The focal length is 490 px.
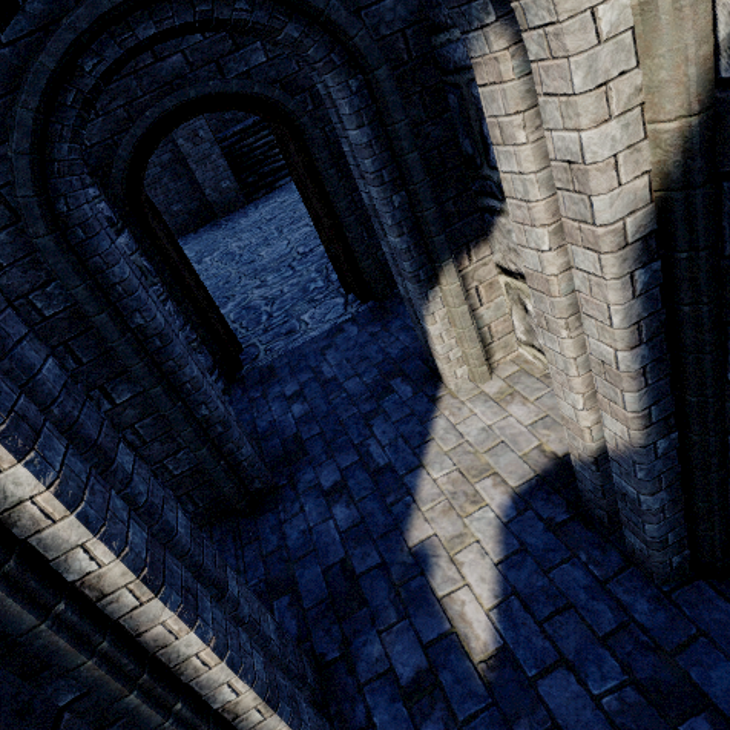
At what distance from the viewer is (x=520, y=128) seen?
5.35 ft

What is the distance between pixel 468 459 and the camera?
3.52 meters

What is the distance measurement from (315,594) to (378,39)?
340cm

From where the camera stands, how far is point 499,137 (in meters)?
1.74

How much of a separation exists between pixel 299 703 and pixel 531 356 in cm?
291

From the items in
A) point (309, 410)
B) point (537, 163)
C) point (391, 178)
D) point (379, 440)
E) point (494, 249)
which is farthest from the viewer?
point (309, 410)

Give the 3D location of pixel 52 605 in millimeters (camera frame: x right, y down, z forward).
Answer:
(-835, 636, 1300)

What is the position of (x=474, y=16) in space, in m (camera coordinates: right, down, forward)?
(0.34, -1.08, 1.48)

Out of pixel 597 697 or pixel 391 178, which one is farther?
pixel 391 178

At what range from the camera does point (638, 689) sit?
2204 millimetres

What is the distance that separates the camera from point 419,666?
258 cm

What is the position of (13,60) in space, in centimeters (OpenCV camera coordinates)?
(-178, -154, 230)

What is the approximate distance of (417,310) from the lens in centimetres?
387

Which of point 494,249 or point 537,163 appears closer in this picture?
point 537,163

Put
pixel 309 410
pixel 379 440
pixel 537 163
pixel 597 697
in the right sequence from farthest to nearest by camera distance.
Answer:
pixel 309 410 → pixel 379 440 → pixel 597 697 → pixel 537 163

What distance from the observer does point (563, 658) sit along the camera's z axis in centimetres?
238

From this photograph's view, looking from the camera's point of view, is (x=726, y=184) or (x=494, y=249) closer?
(x=726, y=184)

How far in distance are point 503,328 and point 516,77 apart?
2.67 m

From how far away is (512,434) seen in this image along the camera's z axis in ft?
11.6

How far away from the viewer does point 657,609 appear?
2.41 metres

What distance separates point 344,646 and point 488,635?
0.79 m

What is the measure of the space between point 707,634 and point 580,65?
2.36 metres

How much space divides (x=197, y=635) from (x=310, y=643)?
4.80ft
